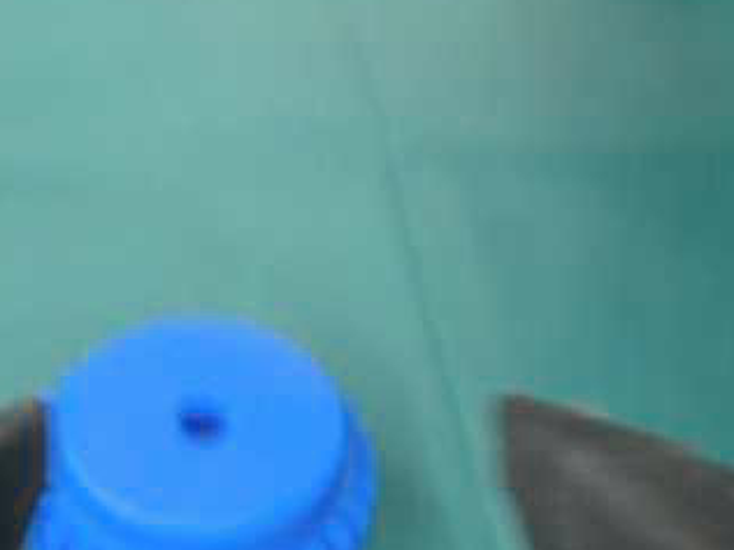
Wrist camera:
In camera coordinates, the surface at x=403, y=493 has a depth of 40.9 cm.
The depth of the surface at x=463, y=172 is 52.3 cm.
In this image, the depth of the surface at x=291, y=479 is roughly 35.9 cm.
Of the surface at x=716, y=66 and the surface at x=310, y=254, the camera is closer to the surface at x=310, y=254.
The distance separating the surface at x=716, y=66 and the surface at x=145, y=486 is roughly 33.5 cm.
